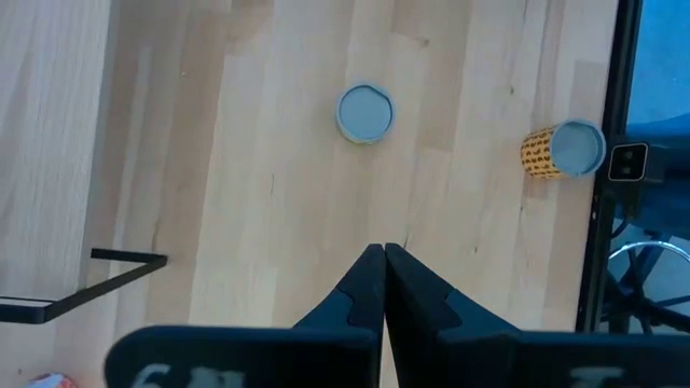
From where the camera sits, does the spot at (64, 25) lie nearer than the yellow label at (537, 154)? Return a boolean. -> true
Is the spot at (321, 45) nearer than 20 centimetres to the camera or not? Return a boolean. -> false
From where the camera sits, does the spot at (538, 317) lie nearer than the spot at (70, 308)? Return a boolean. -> false
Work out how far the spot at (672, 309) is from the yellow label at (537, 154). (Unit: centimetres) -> 124.3
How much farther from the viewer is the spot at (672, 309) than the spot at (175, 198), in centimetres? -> 76.8
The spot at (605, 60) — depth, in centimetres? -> 44.2
